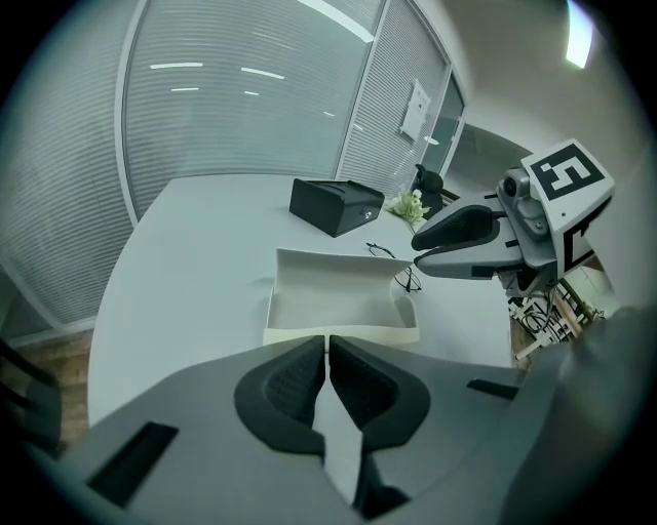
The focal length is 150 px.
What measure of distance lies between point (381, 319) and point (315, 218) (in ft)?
0.792

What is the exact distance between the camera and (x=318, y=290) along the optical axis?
0.193 m

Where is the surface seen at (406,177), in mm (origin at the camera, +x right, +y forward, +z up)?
(887, 1568, 974)

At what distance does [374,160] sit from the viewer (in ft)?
3.669

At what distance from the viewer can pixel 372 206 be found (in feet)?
1.298

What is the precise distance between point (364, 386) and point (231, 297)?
158 mm

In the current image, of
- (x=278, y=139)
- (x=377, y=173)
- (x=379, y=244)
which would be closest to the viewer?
(x=379, y=244)

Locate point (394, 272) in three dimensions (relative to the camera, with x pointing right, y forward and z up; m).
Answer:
(0.090, 0.204, -0.014)

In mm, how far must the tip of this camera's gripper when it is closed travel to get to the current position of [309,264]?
86

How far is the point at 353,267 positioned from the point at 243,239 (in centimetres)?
18.9

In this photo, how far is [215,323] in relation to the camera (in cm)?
12.8

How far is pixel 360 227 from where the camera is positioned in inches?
15.82

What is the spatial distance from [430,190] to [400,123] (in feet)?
2.247

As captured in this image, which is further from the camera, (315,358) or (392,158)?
(392,158)

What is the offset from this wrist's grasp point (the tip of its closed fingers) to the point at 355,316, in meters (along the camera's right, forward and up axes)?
(0.023, 0.067, -0.011)

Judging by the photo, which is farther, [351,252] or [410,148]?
[410,148]

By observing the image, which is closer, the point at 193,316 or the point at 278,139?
the point at 193,316

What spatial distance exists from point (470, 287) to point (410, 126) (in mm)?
1589

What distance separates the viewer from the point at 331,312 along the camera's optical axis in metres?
0.174

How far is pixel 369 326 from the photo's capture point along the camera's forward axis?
15.1 cm

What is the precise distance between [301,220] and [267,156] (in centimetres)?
58.9

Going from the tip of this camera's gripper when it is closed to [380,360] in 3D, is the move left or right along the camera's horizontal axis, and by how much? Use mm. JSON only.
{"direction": "right", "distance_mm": 18}

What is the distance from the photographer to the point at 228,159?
558 millimetres

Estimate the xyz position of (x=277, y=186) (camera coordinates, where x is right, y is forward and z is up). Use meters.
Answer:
(-0.199, 0.549, 0.292)

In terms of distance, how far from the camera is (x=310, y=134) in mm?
713

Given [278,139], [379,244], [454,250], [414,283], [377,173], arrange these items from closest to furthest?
[454,250] → [414,283] → [379,244] → [278,139] → [377,173]

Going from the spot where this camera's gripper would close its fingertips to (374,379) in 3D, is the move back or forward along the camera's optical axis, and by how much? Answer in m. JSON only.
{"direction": "back", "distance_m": 0.048}
